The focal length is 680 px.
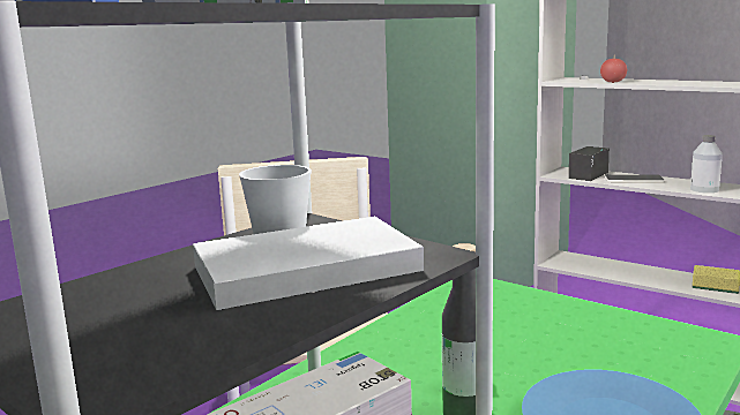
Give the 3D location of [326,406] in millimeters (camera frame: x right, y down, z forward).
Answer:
(-26, 118, 409)

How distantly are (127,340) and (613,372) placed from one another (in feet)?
2.22

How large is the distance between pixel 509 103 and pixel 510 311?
1716 mm

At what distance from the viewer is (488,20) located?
0.65 metres

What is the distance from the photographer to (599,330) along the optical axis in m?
1.12

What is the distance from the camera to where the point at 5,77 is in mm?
349

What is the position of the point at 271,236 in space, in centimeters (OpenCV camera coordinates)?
(-10.2, 3.0, 72.0)

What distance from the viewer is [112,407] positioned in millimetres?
461

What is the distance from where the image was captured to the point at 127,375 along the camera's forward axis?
502mm

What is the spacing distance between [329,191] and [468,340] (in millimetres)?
1170

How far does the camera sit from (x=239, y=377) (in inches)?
19.71

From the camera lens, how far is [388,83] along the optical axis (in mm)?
2921

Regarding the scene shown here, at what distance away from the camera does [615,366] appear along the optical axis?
3.301ft

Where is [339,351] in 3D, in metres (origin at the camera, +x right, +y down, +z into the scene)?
(-0.047, 0.229, 1.098)

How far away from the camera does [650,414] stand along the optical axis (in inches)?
34.40
